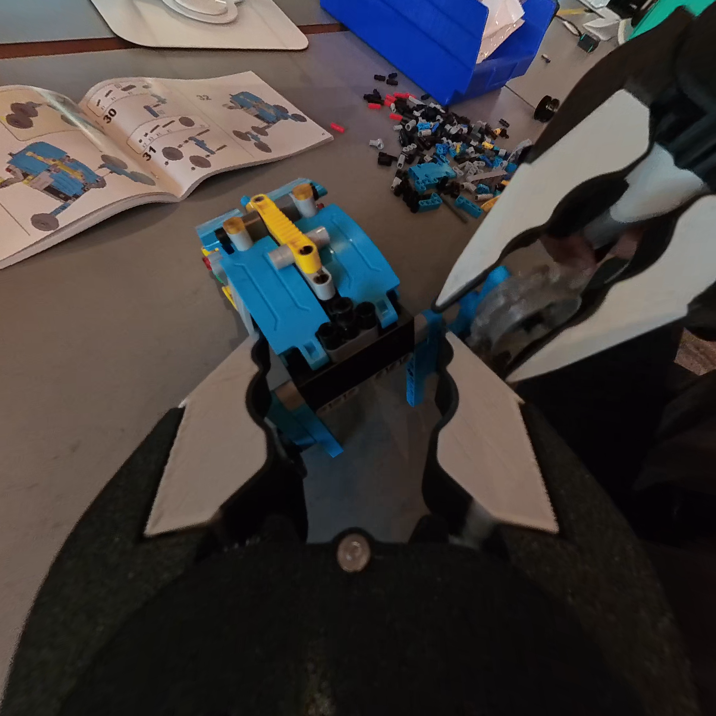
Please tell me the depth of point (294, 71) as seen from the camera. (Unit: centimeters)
36 cm
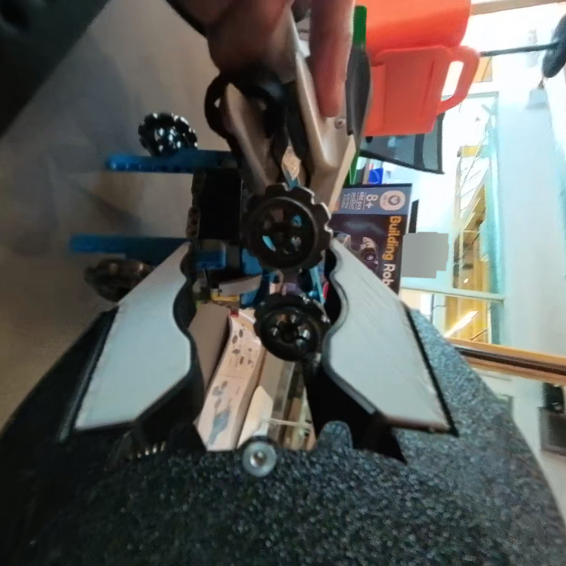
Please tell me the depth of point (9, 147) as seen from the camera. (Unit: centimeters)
13 cm
